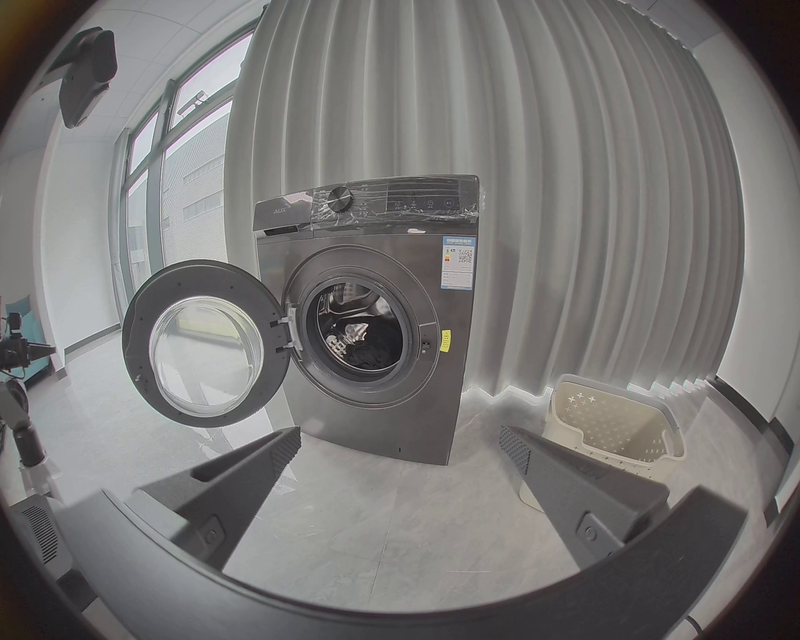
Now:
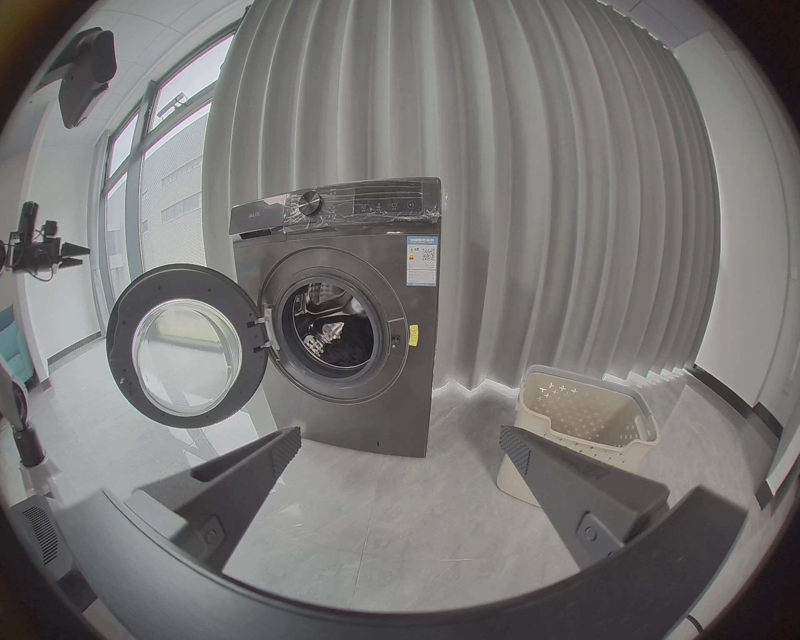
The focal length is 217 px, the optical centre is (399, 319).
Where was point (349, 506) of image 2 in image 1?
[367, 513]
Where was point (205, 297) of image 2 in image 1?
[227, 295]
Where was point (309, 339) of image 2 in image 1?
[331, 339]
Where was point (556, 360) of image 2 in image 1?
[582, 368]
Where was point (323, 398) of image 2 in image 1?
[345, 402]
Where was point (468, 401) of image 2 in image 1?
[491, 407]
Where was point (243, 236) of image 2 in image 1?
[267, 233]
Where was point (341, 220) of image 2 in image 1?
[373, 217]
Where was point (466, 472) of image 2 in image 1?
[488, 482]
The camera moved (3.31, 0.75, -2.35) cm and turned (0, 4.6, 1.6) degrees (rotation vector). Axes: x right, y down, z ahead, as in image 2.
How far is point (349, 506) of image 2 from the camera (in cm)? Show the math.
In image 1: (367, 513)
Lens distortion: too large to triangulate
Depth ~ 50.2 cm
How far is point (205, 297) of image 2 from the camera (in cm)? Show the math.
In image 1: (227, 295)
Lens distortion: too large to triangulate
Depth ~ 42.3 cm
